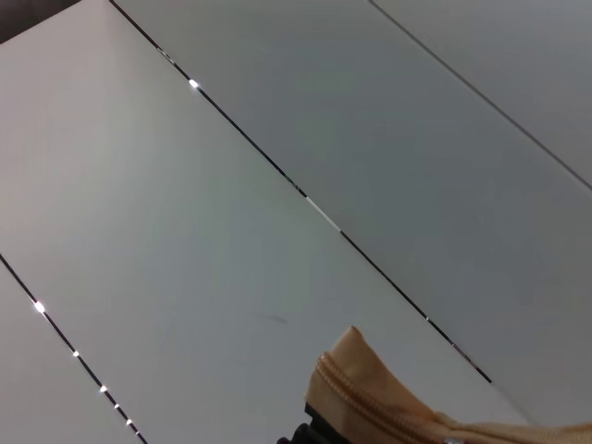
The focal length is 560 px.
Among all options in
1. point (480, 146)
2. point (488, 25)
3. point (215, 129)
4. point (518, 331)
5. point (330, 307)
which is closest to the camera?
point (488, 25)

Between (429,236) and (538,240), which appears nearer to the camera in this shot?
(538,240)

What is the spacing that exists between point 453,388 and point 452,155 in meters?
0.347

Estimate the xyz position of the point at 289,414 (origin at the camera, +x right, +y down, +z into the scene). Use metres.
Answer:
(-0.016, 0.254, 0.747)

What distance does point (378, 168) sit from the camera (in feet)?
2.327

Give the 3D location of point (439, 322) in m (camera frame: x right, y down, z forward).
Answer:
(0.193, 0.139, 0.790)

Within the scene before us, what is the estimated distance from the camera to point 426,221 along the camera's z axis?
0.698 m

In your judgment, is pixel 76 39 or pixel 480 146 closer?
pixel 480 146

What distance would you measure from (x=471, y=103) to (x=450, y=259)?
22.4cm

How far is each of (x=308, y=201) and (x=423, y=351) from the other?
28.1cm

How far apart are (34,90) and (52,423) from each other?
52.5 cm

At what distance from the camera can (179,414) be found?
0.736 meters

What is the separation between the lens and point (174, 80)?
0.946 m

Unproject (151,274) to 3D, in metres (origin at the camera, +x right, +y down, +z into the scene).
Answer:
(-0.217, 0.073, 0.807)

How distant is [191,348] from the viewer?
77.0cm

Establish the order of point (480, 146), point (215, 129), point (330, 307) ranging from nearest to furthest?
1. point (480, 146)
2. point (330, 307)
3. point (215, 129)

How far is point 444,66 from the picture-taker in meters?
0.552

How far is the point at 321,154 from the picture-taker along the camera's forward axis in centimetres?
78.2

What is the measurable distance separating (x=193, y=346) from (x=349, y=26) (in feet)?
1.510

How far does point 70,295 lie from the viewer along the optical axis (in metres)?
0.786

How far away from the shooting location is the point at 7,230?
2.681 ft

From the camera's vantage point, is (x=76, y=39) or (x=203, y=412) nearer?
(x=203, y=412)

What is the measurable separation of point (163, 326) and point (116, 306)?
7.3 centimetres
